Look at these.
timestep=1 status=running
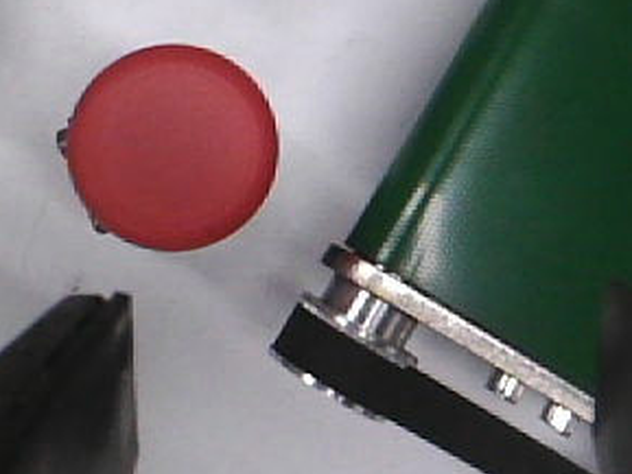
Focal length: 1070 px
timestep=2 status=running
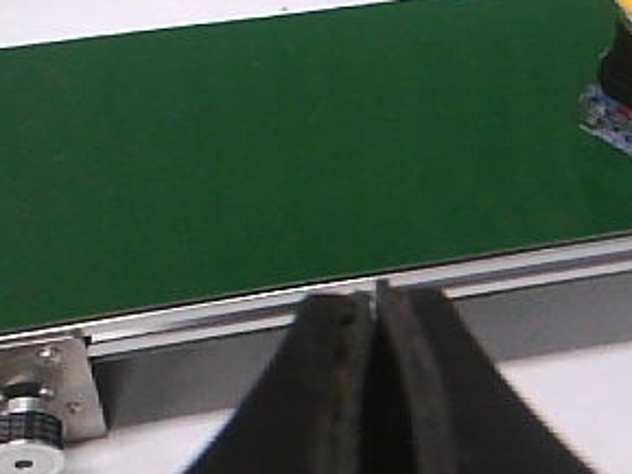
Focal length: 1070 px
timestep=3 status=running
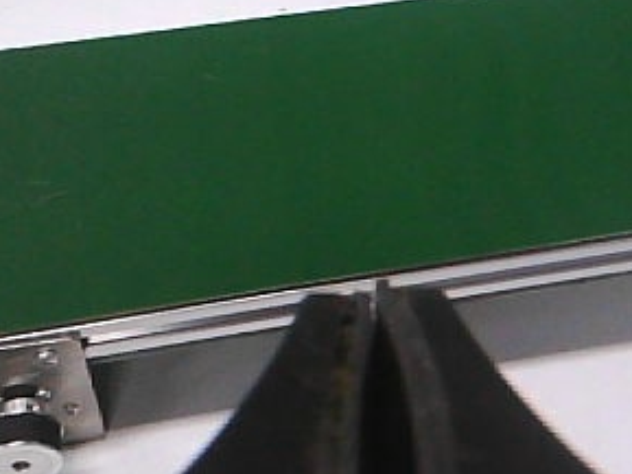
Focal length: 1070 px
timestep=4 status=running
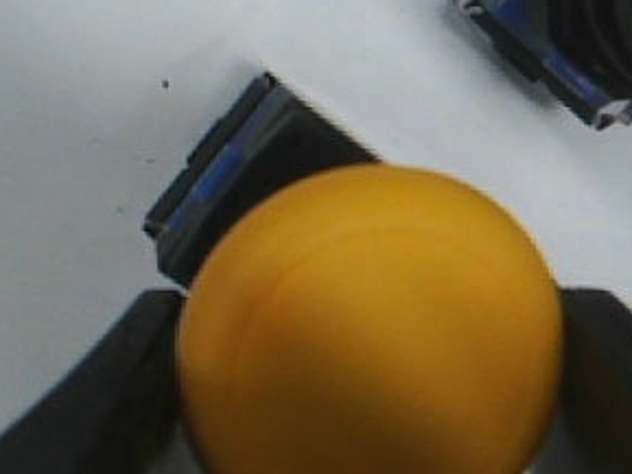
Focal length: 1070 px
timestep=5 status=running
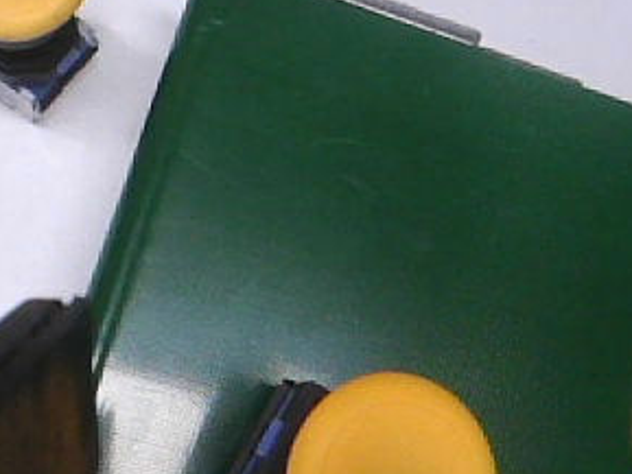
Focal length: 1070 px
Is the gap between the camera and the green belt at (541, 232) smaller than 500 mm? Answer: yes
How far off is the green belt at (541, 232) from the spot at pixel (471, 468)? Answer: 113 mm
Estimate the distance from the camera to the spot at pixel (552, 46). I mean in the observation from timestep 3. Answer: 453 mm
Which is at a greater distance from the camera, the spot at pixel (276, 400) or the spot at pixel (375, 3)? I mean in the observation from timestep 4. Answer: the spot at pixel (375, 3)
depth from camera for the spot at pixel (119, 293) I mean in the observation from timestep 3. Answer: 383 mm
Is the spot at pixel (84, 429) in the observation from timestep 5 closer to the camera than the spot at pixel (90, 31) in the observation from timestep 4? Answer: yes
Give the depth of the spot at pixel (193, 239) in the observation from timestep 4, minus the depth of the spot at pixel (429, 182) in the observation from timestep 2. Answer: -251 mm
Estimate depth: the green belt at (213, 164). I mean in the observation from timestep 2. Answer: 417 mm
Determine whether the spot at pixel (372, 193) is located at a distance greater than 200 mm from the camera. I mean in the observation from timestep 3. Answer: yes
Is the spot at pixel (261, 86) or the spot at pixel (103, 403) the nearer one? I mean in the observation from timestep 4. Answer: the spot at pixel (103, 403)
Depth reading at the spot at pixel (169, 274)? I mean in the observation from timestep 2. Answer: 386 mm
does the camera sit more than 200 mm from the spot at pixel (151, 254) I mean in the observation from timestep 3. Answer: yes
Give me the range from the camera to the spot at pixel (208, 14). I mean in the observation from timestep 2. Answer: 579 mm
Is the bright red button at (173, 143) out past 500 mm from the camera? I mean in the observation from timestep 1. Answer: no
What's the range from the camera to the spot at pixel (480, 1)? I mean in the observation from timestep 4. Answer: 155 mm
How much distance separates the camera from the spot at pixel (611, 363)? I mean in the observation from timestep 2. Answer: 437 mm
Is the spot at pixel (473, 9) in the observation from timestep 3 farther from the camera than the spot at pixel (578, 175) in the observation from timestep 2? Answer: yes
